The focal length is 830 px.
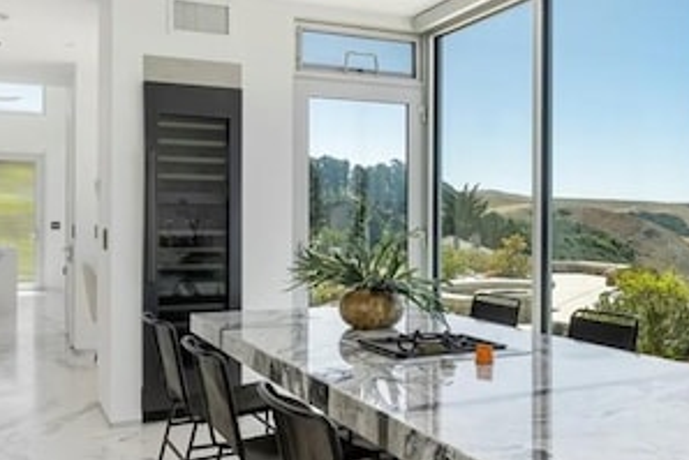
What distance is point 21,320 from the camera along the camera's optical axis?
10.3 meters

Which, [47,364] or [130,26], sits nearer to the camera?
[130,26]

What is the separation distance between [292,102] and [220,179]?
735mm

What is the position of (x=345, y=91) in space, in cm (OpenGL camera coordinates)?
(2, 99, -597)

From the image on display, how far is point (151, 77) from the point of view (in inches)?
209

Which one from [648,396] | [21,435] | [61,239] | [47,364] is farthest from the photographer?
[61,239]

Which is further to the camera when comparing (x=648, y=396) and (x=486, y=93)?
(x=486, y=93)

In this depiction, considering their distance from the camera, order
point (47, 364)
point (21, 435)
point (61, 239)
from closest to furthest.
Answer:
point (21, 435)
point (47, 364)
point (61, 239)

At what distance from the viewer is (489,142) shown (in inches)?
216

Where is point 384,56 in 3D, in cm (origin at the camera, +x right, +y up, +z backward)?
(31, 128, -616)

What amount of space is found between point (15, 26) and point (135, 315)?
8.86 feet

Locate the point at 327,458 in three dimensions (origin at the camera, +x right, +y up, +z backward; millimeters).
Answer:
(-33, -497, -1818)

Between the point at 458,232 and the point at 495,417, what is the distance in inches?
156

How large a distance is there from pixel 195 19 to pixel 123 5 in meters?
0.43

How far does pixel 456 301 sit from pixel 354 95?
166cm

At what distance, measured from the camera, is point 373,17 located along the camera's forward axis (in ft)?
19.9

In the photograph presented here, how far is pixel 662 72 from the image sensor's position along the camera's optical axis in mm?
3890

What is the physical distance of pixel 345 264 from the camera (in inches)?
135

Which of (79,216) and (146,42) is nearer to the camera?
(146,42)

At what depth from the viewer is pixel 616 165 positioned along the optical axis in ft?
13.8

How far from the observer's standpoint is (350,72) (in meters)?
6.02

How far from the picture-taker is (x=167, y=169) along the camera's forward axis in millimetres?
5367

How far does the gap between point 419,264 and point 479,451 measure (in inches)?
178
